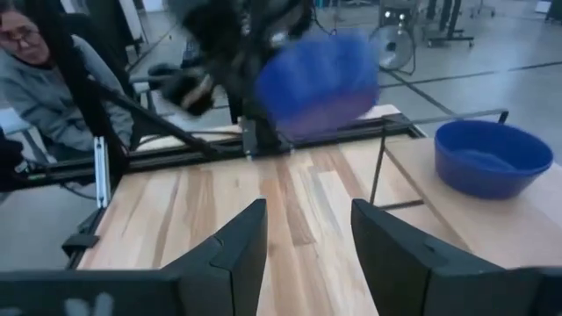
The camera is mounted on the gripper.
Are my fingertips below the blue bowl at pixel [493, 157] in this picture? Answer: Yes
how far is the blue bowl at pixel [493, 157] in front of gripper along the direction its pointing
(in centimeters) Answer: 26.4 centimeters
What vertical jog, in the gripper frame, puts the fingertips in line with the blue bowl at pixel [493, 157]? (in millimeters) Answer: Down: 77 millimeters
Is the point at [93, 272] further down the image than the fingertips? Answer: Yes
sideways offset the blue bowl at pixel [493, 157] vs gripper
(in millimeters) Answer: Right: 274 millimeters
